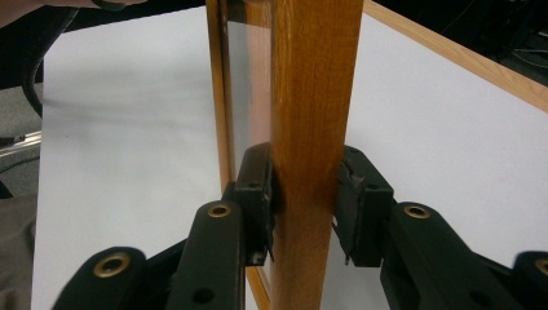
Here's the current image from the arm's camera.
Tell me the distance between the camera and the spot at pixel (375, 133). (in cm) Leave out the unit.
29.1
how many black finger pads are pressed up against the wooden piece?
Two
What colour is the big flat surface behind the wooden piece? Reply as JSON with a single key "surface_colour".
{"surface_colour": "white"}
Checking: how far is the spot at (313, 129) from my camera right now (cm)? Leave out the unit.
7.4
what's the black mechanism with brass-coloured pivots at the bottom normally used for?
Gripping and holding objects
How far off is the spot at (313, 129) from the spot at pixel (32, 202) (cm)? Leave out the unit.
33.7
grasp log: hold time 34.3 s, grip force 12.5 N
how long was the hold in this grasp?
The hold time was 34.3 s.
